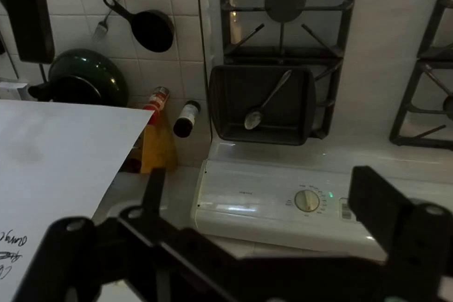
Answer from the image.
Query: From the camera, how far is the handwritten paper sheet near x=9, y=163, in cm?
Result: The depth is 63.8 cm.
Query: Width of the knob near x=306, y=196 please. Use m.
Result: 0.057 m wide.
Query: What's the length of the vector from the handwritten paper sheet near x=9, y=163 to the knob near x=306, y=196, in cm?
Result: It comes to 64.2 cm.
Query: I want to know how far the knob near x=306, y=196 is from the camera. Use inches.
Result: 31.9 in or so.
